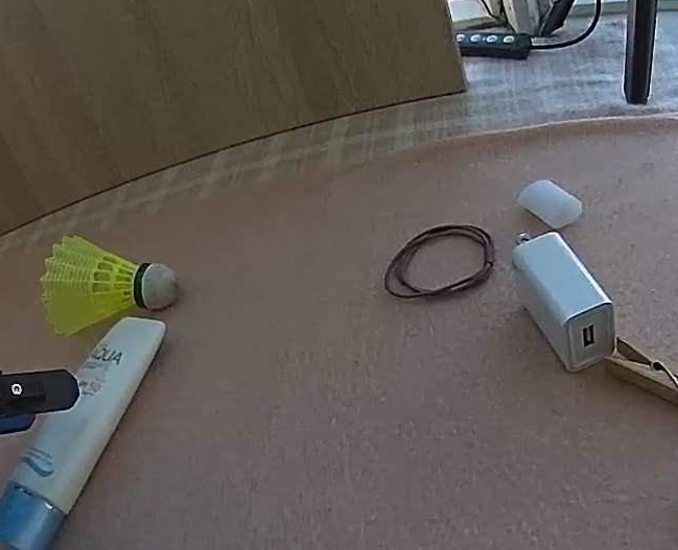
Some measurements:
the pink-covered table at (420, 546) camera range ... 218 mm
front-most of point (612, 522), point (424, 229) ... point (612, 522)
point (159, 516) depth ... 272 mm
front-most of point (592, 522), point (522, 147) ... point (592, 522)
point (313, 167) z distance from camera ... 433 mm
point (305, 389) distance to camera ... 292 mm
